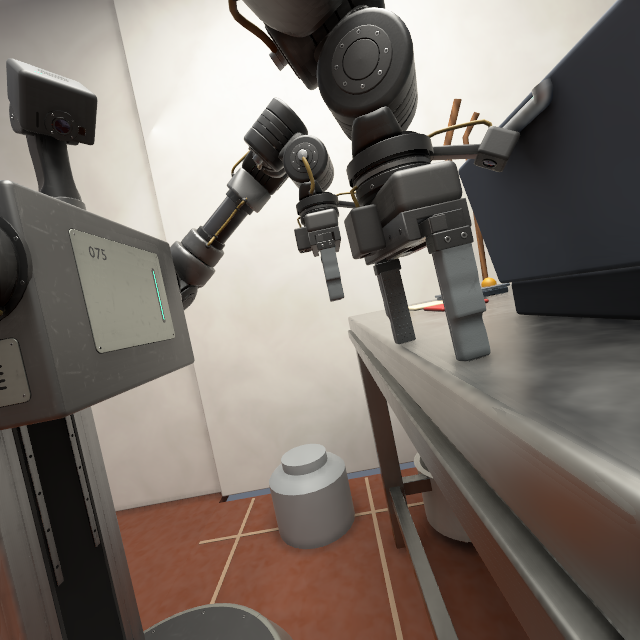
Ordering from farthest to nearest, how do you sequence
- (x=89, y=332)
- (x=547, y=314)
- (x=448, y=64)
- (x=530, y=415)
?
(x=448, y=64)
(x=89, y=332)
(x=547, y=314)
(x=530, y=415)

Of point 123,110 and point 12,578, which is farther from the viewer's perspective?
point 123,110

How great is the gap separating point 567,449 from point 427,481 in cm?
125.1

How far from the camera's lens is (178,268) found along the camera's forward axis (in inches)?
29.24

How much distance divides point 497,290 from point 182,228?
1.554 m

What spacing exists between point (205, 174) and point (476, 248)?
147.2 centimetres

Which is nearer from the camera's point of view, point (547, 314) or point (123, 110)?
point (547, 314)

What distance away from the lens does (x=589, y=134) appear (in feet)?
0.659

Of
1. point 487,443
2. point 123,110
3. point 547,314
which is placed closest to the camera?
point 487,443

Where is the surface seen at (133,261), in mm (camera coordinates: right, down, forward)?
(-315, -99, 546)

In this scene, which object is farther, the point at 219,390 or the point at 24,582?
the point at 219,390

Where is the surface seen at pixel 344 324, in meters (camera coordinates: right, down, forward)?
(0.130, 0.024, 1.718)

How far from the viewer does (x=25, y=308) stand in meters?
0.351

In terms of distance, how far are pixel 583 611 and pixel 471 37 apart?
89.24 inches

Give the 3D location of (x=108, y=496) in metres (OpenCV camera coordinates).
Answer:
(-0.419, 0.350, 0.640)

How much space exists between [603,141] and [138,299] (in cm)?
58.9

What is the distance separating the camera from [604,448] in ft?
0.291

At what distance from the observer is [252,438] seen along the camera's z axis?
1761 mm

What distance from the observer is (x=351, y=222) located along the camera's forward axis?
0.254 metres

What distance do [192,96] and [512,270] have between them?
6.429ft

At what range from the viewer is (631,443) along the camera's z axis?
0.089 metres

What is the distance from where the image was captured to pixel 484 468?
0.153 meters

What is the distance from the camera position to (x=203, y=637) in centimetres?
71.2
